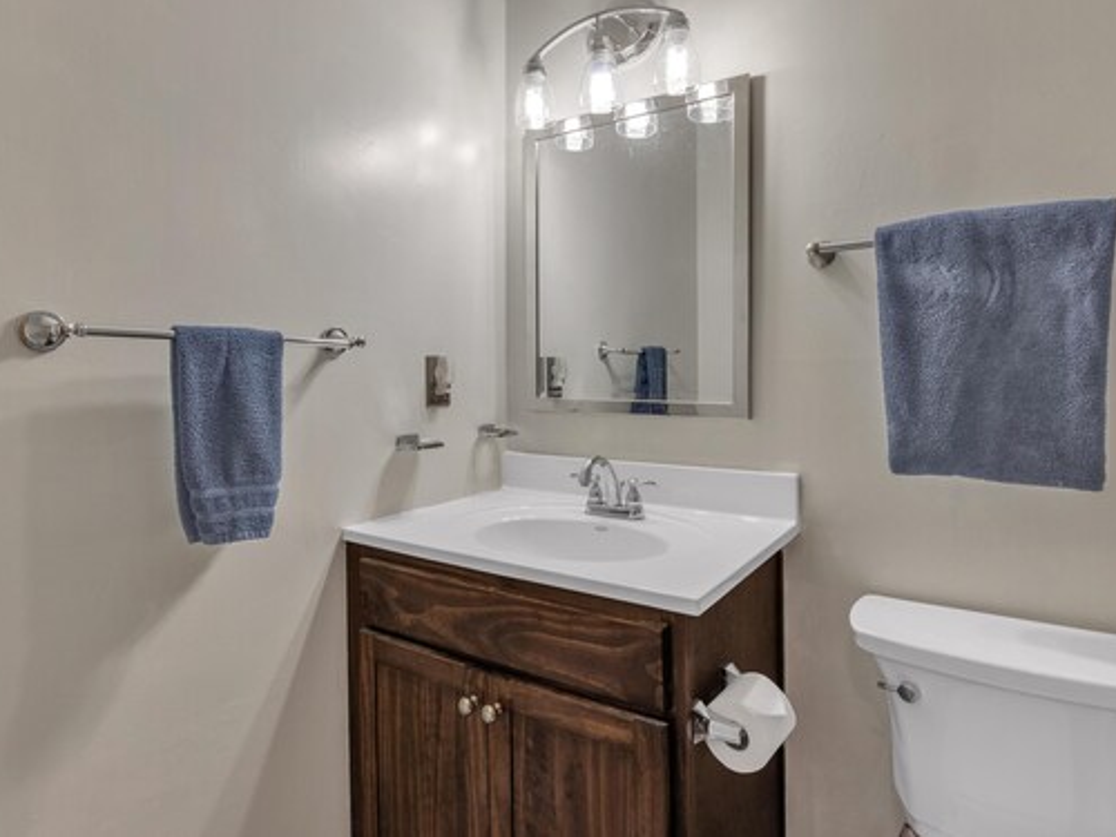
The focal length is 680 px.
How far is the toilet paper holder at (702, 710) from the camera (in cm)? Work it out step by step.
Edge pixels: (731, 663), (736, 749)
Real span ~ 13.3 cm
Span in the image = sqrt((736 - 731)**2 + (749 - 663)**2) = 86 px
Distance = focal length * real span / span in the image = 680 * 13.3 / 86 = 105.2 cm
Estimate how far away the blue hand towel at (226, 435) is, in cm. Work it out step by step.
Edge pixels: (228, 326), (225, 544)
Real span ~ 36.8 cm
Span in the image = sqrt((228 - 225)**2 + (544 - 326)**2) = 218 px
Distance = focal length * real span / span in the image = 680 * 36.8 / 218 = 114.8 cm
